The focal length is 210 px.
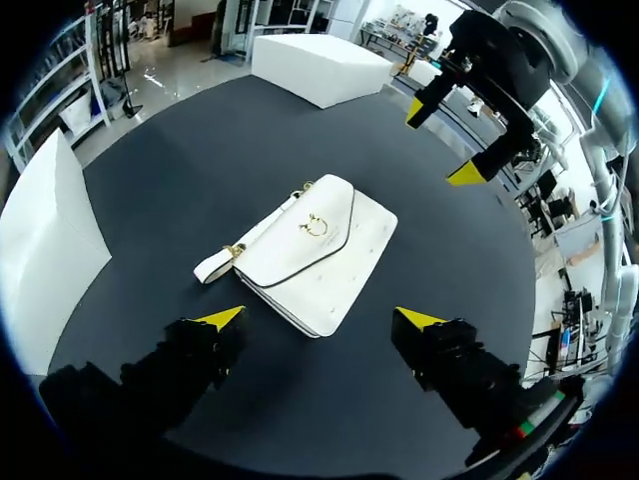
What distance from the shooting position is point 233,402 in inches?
7.42

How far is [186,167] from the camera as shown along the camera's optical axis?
313mm

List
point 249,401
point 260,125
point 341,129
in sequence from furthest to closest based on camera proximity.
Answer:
point 341,129, point 260,125, point 249,401

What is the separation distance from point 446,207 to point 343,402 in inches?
18.76

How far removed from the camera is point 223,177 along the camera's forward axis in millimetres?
324

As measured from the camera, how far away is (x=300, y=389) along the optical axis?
0.722 feet

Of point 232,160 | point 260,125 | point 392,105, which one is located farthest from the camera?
point 392,105

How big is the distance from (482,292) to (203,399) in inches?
22.52

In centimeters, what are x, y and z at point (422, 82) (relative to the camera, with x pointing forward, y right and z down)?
(105.7, 73.5, -110.5)

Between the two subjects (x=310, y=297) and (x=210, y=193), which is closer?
(x=310, y=297)

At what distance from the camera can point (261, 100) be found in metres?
0.456

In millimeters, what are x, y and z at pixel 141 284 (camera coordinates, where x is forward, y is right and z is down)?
(214, -250, 64)

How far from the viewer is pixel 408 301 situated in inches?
12.46

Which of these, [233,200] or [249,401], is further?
[233,200]

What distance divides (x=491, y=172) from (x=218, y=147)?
43.1 cm

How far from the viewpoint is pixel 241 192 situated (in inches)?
12.63

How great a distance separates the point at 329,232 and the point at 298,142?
9.75 inches

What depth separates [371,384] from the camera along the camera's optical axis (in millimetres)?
243

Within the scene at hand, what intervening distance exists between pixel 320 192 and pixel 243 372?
0.264 metres

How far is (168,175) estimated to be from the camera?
0.970ft

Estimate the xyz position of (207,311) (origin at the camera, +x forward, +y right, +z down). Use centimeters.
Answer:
(23.3, -14.3, 9.3)

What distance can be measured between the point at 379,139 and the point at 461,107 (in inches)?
59.29

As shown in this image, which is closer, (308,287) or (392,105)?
(308,287)
